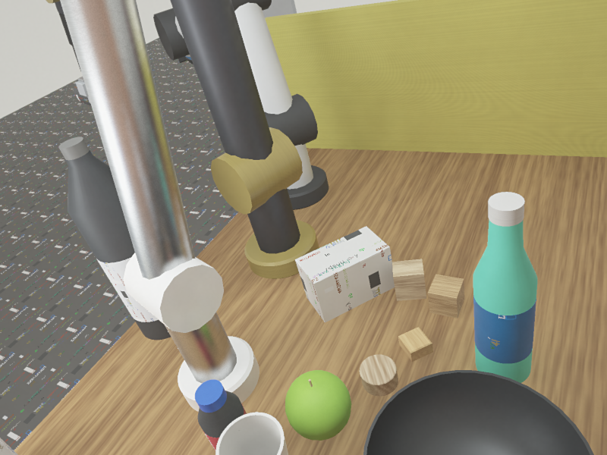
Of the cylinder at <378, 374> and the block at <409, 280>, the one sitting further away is the block.
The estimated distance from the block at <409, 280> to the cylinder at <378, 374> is 0.148 m.
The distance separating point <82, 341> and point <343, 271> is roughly 1.373 m.
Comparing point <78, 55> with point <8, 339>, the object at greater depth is point <8, 339>.
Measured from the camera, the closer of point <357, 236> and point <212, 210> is point <357, 236>.
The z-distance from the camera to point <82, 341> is 1.680 m.
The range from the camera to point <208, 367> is 0.571 m.
